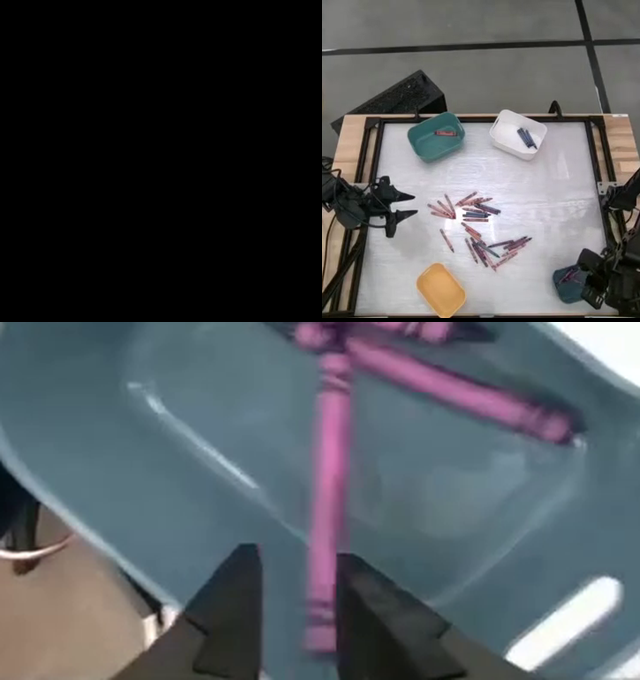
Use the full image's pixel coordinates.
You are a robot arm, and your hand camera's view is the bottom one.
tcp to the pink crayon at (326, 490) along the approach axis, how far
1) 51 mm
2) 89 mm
1) 51 mm
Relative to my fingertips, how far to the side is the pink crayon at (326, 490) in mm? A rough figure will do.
13 mm right
